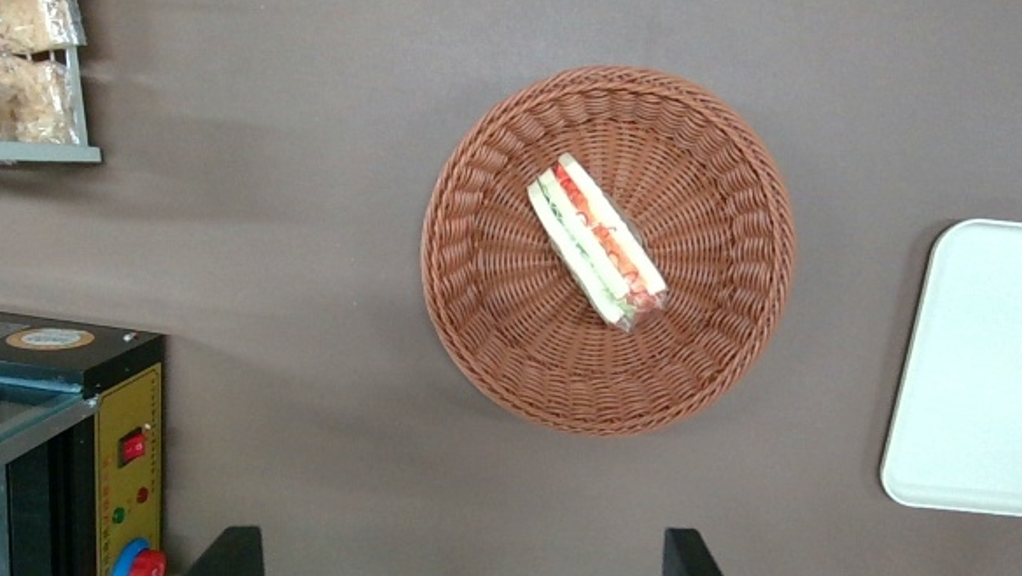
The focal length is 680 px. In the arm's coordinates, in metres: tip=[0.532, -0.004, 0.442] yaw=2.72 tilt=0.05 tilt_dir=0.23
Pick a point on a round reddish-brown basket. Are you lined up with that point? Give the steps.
Round reddish-brown basket: at (480, 331)
Going straight down, the gripper lands at: (521, 284)
Gap right in the image ≈ -0.034 m
Gap up in the image ≈ -0.038 m
Image right, in the arm's axes = (cos(yaw), sin(yaw)) = (cos(2.72), sin(2.72)) = (-0.912, 0.409)
Image up, in the arm's axes = (-sin(yaw), cos(yaw)) = (-0.409, -0.912)
Move = gap right × image right + gap up × image up = -0.034 × (-0.912, 0.409) + (-0.038) × (-0.409, -0.912) = (0.047, 0.021) m
Goal = tip + move = (0.532, -0.004) + (0.047, 0.021) = (0.579, 0.017) m
Distance to move = √(0.047² + 0.021²) = 0.051 m
Lined up (within 0.02 m)? 0.051 ≥ 0.02, so no
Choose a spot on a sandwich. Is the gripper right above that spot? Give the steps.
Sandwich: at (597, 242)
Going straight down, the gripper lands at: (521, 284)
Gap right in the image ≈ 0.059 m
Gap up in the image ≈ 0.043 m
Image right, in the arm's axes = (cos(yaw), sin(yaw)) = (cos(2.72), sin(2.72)) = (-0.912, 0.409)
Image up, in the arm's axes = (-sin(yaw), cos(yaw)) = (-0.409, -0.912)
Move = gap right × image right + gap up × image up = 0.059 × (-0.912, 0.409) + 0.043 × (-0.409, -0.912) = (-0.071, -0.015) m
Goal = tip + move = (0.532, -0.004) + (-0.071, -0.015) = (0.461, -0.019) m
Distance to move = √((-0.071)² + (-0.015)²) = 0.073 m
Lined up (within 0.02 m)? 0.073 ≥ 0.02, so no
